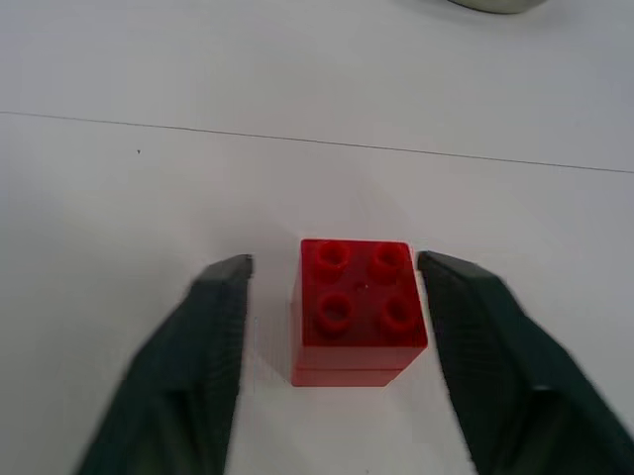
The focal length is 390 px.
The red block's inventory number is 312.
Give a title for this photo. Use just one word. Grasping
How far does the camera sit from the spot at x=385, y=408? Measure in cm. 11.9 centimetres
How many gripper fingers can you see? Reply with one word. Two
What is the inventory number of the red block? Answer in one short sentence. The red block's inventory number is 312.
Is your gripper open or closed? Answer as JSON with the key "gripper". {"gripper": "open"}
